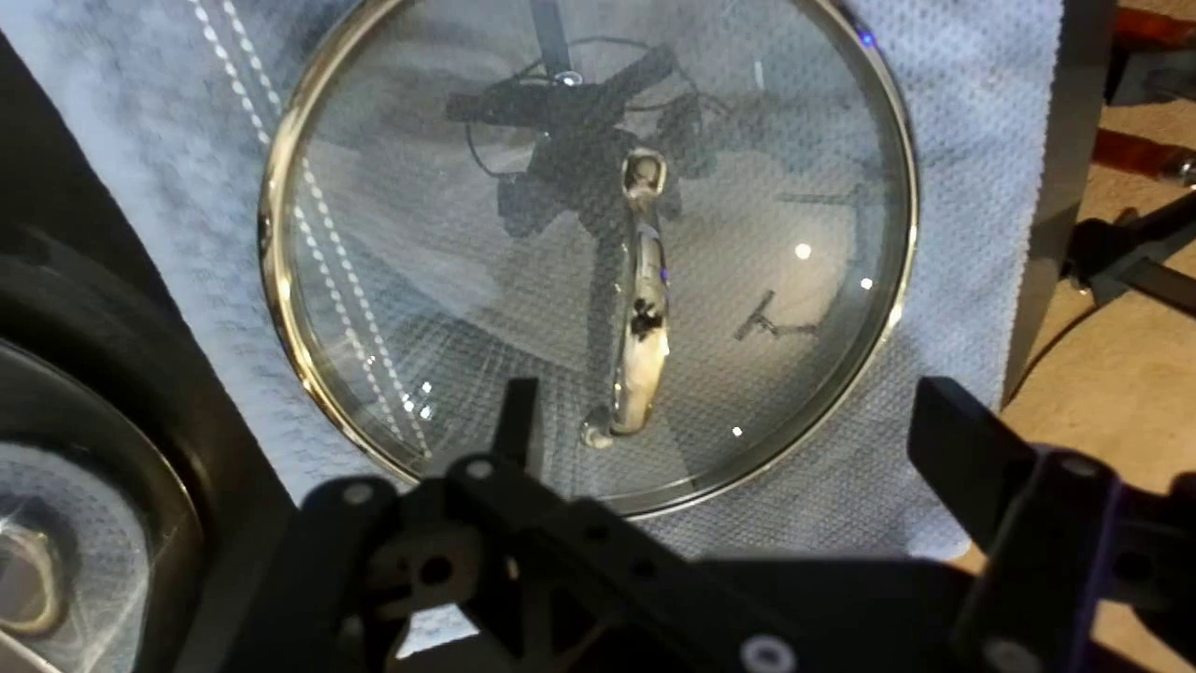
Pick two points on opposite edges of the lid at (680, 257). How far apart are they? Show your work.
True size ≈ 24.4 cm
Opposite edges: (263, 257), (909, 257)
Size in pixels = 909 - 263 = 646 px
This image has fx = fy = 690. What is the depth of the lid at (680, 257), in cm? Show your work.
Depth = focal length * true size / size in pixels = 690 * 24.4 / 646 = 26.1 cm
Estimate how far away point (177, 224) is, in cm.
24.1
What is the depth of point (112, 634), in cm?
28.8
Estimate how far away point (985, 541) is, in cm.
13.2
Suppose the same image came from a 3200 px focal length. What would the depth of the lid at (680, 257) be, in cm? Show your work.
Depth = focal length * true size / size in pixels = 3200 * 24.4 / 646 = 120.9 cm
